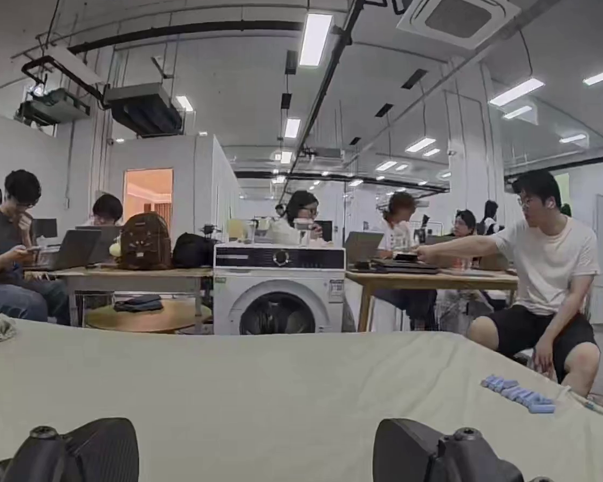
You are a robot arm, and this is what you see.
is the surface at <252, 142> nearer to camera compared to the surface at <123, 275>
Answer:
No.
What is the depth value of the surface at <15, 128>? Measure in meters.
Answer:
Roughly 3.50 m.
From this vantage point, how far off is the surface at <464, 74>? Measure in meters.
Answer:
Roughly 5.82 m.
